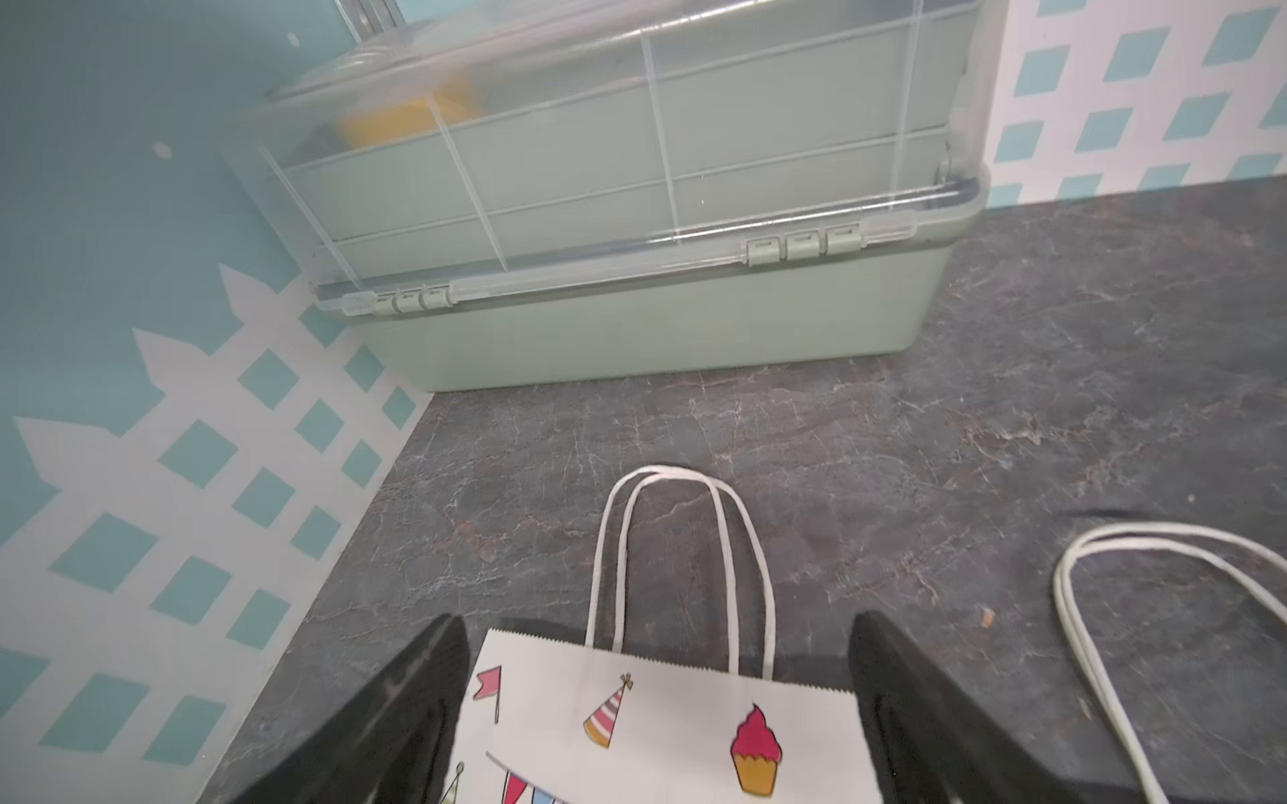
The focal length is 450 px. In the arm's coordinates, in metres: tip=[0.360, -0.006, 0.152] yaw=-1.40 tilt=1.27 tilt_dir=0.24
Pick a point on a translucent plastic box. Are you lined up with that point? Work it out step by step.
Translucent plastic box: pixel (565, 155)
Going straight down, the gripper lands at: (717, 755)
Offset right in the image ≈ -0.038 m
Offset up in the image ≈ 0.214 m
Image right, in the arm's axes = (cos(yaw), sin(yaw)) = (cos(-1.40), sin(-1.40)) = (0.170, -0.985)
Image up, in the arm's axes = (-sin(yaw), cos(yaw)) = (0.985, 0.170)
Move = offset right × image right + offset up × image up = -0.038 × (0.170, -0.985) + 0.214 × (0.985, 0.170) = (0.204, 0.074) m
New position = tip + move = (0.360, -0.006) + (0.204, 0.074) = (0.564, 0.068) m
Distance to move = √(0.204² + 0.074²) = 0.217 m
Lined up (within 0.02 m)? 0.217 ≥ 0.02, so no
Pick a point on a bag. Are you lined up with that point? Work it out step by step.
Bag: pixel (583, 724)
Going straight down, the gripper lands at: (717, 755)
Offset right in the image ≈ -0.059 m
Offset up in the image ≈ 0.012 m
Image right, in the arm's axes = (cos(yaw), sin(yaw)) = (cos(-1.40), sin(-1.40)) = (0.170, -0.985)
Image up, in the arm's axes = (-sin(yaw), cos(yaw)) = (0.985, 0.170)
Move = offset right × image right + offset up × image up = -0.059 × (0.170, -0.985) + 0.012 × (0.985, 0.170) = (0.002, 0.060) m
New position = tip + move = (0.360, -0.006) + (0.002, 0.060) = (0.362, 0.054) m
Distance to move = √(0.002² + 0.060²) = 0.060 m
Lined up (within 0.02 m)? 0.060 ≥ 0.02, so no
